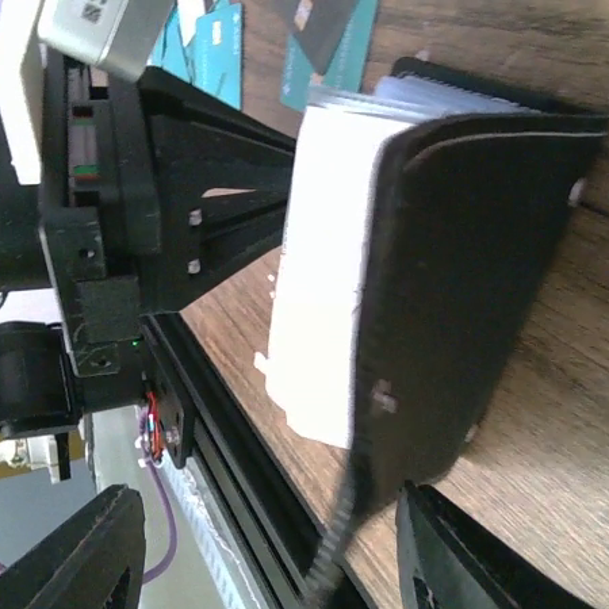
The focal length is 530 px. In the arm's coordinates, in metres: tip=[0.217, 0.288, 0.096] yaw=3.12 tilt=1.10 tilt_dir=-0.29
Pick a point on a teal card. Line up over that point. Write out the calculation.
Teal card: pixel (343, 75)
Spot straight below the gripper: (566, 429)
Error right in the image ≈ -0.092 m
Error up in the image ≈ 0.104 m
Image right, in the arm's axes = (cos(yaw), sin(yaw)) = (cos(3.12), sin(3.12)) = (-1.000, 0.022)
Image up, in the arm's axes = (-sin(yaw), cos(yaw)) = (-0.022, -1.000)
Move = error right · image right + error up · image up = -0.092 · (-1.000, 0.022) + 0.104 · (-0.022, -1.000) = (0.090, -0.106) m
Goal = tip + move = (0.217, 0.288) + (0.090, -0.106) = (0.307, 0.182) m
Length of the move = √(0.090² + (-0.106)²) = 0.139 m
Lined up before the move (within 0.02 m)? 0.139 ≥ 0.02, so no
